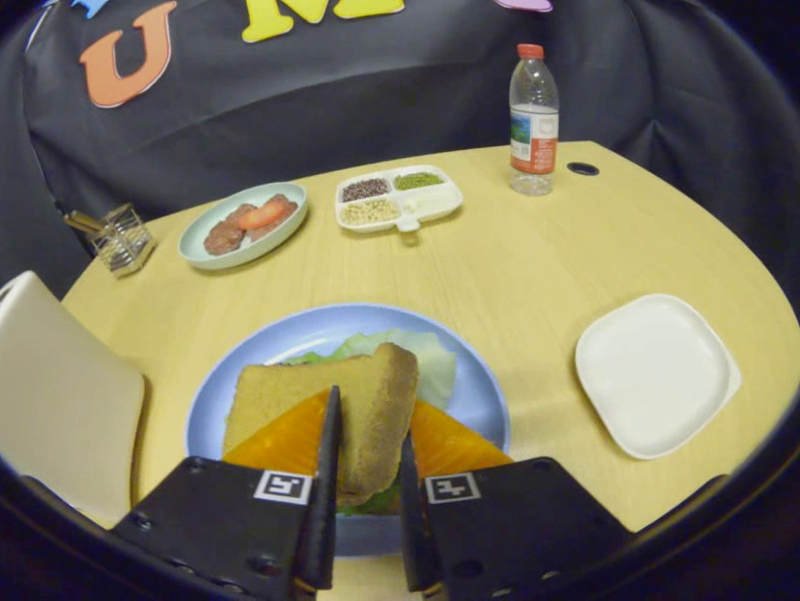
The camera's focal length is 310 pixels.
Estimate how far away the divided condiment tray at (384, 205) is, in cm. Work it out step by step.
True size: about 16.0 cm
Edges: (335, 211), (459, 190)
Apparent size = sqrt((459 - 335)^2 + (211 - 190)^2) = 126 px
Depth = focal length * true size / apparent size = 310 * 16.0 / 126 = 39.4 cm
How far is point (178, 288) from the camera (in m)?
0.337
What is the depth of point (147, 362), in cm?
23.6
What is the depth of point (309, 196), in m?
0.479
